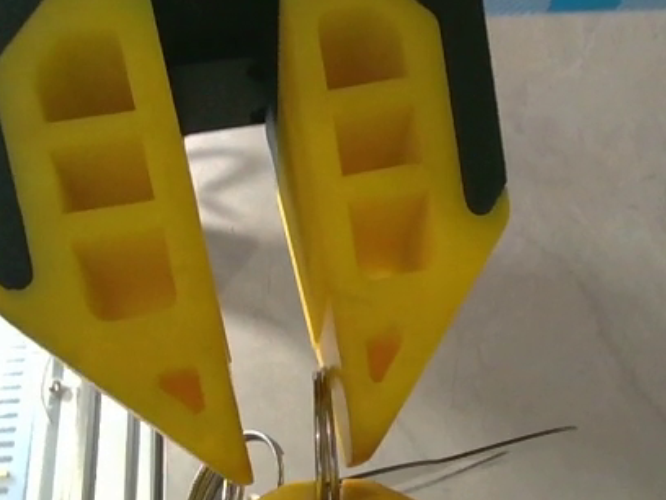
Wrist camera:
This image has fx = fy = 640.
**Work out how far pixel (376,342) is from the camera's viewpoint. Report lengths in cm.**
Looks like 8.3 centimeters.

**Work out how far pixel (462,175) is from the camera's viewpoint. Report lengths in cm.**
Looks like 8.6 centimeters.

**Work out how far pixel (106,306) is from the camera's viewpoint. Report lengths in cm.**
Looks like 8.3 centimeters.

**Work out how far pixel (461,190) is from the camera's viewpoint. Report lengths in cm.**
Looks like 8.7 centimeters.

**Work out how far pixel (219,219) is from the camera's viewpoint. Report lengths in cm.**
Looks like 56.2 centimeters.

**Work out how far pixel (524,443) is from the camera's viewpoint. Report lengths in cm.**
Looks like 47.5 centimeters.

